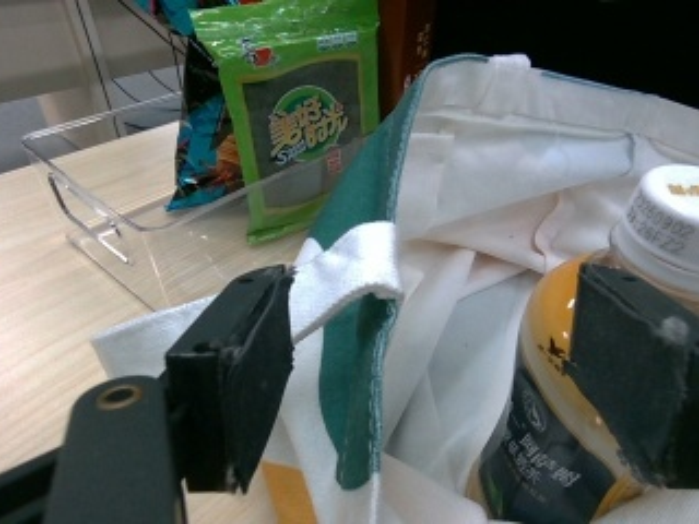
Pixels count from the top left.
1. In this picture, how far from the camera is point (680, 405)? Measure in mm. A rough figure will do.
About 63 millimeters
2. Roughly how far is point (680, 405) from point (385, 470) in the actual scene? Measure in mm. A rough figure will do.
About 140 millimeters
3. Point (446, 372) closer than 100 millimeters to the lens?
No
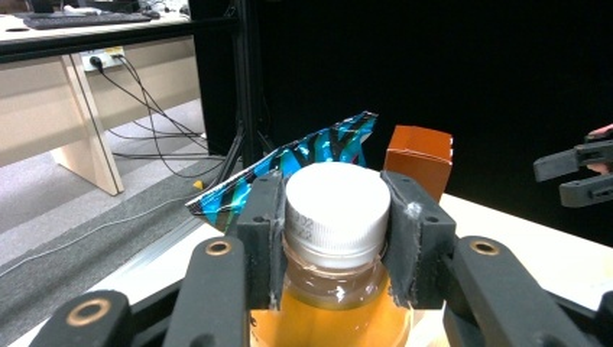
4. In this picture, how far from the camera is point (349, 112)? Measure in mm. A rough figure will do.
About 1244 millimeters
5. Roughly how far is point (217, 88) from point (42, 158) in the actual scene? Measure in mm. A rough figure will do.
About 1258 millimeters
6. Point (191, 242) closer than 240 millimeters to the lens?
No
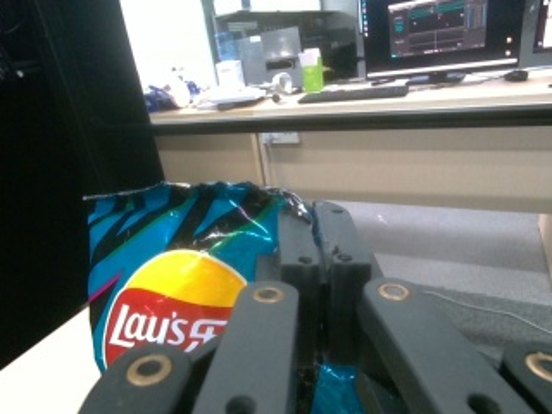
7. In this picture, how far from the camera is point (14, 301)? Measure in mm. A rough figure will do.
About 1243 millimeters
8. Roughly how far is point (532, 316) from point (43, 287) in the actual scene? Measure in mm. A rough figure will do.
About 1735 millimeters
9. Point (43, 287) closer than 3000 millimeters to the lens?
Yes
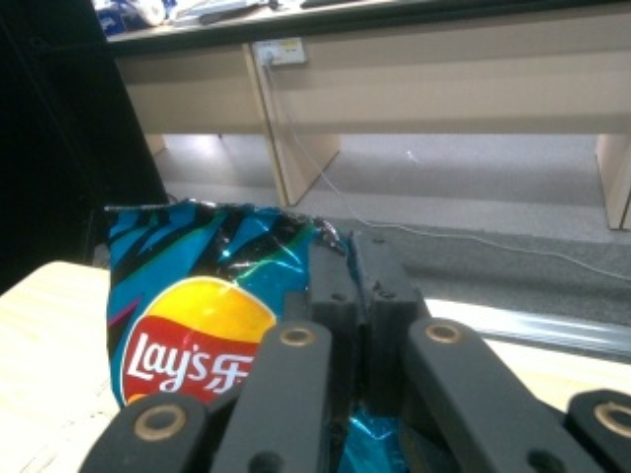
10. In this picture, how far from the camera is point (560, 393)? Measure in mm. A rough figure will do.
About 304 millimeters
11. Roughly how far is point (560, 393) from point (16, 148) in the actual scene? Measure in mm. A rough figure will do.
About 1428 millimeters
12. Point (16, 148) closer than 2200 millimeters to the lens?
Yes
